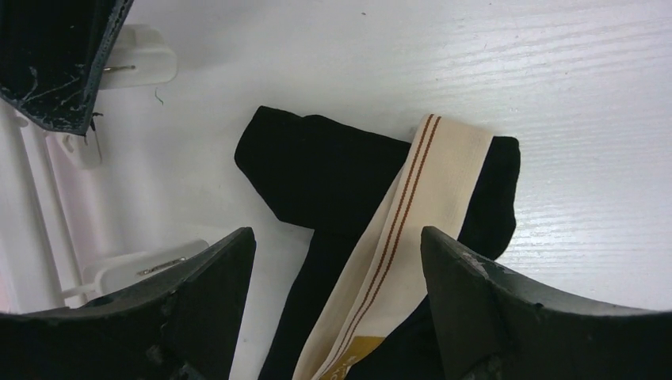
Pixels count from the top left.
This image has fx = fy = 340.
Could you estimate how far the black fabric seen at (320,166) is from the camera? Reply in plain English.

Approximately 0.201 meters.

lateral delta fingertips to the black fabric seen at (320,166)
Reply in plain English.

0.010 meters left, roughly.

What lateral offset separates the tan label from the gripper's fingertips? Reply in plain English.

That's 0.013 meters right.

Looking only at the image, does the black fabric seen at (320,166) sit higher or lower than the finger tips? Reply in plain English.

In the image, the black fabric seen at (320,166) appears higher than the finger tips.

